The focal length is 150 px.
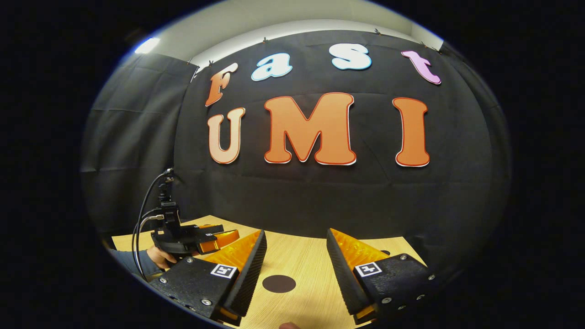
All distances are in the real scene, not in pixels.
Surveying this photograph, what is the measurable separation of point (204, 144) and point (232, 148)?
9.99 inches

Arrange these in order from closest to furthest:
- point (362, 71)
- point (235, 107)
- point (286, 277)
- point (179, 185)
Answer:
point (286, 277) < point (362, 71) < point (235, 107) < point (179, 185)

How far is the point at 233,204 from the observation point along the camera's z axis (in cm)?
66.6

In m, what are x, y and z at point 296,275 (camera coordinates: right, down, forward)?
(0.007, 0.345, 0.312)

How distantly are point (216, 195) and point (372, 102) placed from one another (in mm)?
864

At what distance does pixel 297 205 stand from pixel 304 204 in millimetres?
29

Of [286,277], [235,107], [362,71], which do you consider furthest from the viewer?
[235,107]

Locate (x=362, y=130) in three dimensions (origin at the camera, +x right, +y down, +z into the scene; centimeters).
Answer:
(22.6, -14.4, 43.2)

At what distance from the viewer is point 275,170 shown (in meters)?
0.566

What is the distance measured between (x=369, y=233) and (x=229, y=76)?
3.798ft

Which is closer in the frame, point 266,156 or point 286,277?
point 286,277

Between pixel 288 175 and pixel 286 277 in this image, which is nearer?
pixel 286 277

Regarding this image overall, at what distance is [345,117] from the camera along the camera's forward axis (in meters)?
0.447

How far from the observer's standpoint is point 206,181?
0.726 meters

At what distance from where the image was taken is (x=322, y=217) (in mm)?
527

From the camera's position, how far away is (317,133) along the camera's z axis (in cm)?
48.8

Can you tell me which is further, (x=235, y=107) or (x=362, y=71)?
(x=235, y=107)

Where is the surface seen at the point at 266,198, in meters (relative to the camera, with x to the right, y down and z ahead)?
(-0.117, 0.138, 0.597)

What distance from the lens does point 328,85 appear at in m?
0.456

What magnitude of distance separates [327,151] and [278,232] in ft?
1.479

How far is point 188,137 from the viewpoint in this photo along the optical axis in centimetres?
71.0

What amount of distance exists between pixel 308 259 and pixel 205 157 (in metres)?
0.760

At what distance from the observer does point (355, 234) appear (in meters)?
0.490
